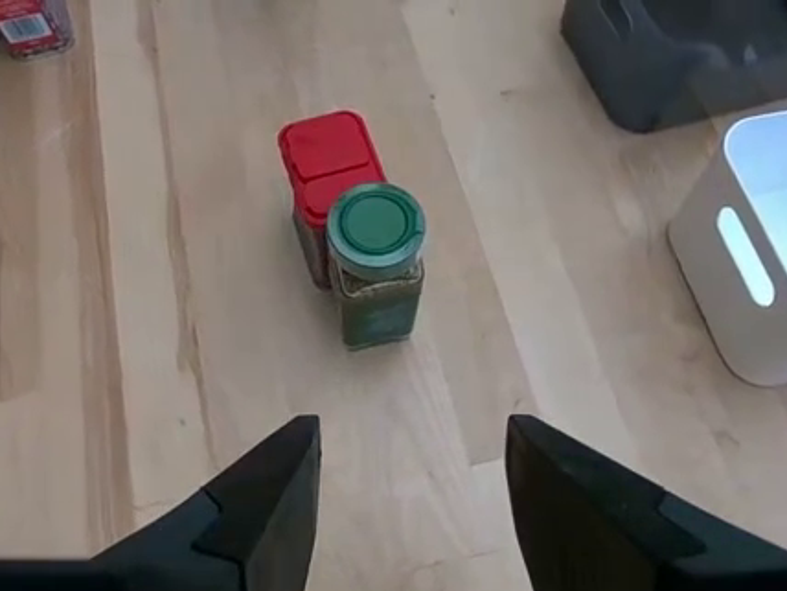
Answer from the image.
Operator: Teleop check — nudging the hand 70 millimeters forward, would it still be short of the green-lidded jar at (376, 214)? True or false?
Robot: True
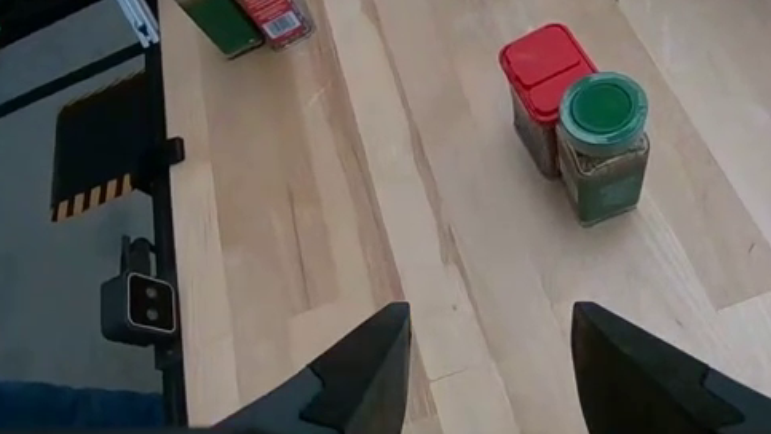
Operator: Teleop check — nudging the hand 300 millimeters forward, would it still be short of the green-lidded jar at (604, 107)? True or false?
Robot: False
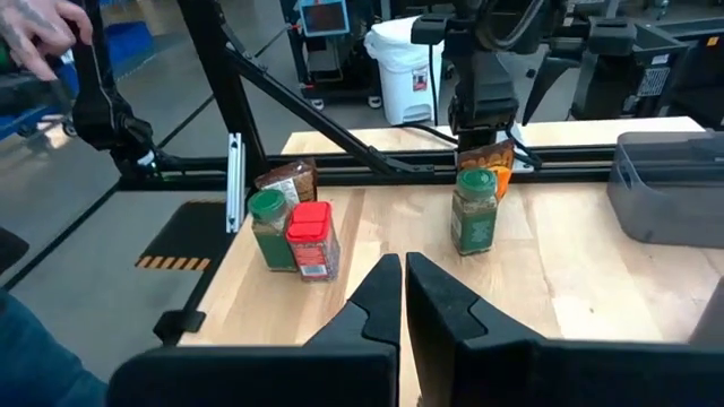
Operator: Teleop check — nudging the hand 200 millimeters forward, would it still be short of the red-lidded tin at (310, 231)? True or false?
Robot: True
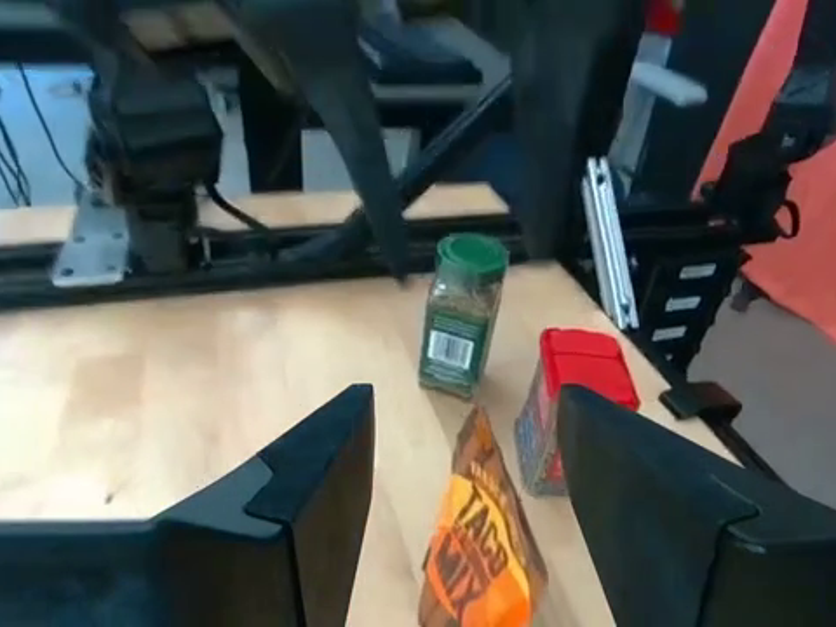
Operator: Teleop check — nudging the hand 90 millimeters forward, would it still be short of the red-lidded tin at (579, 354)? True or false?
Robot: True
